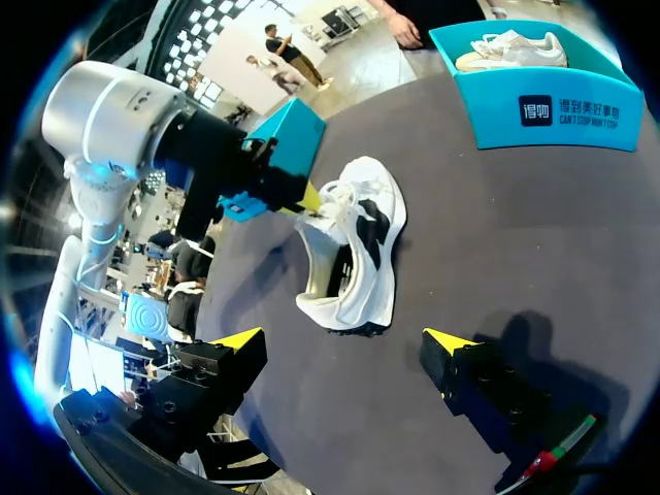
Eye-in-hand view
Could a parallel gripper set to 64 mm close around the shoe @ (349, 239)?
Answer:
No
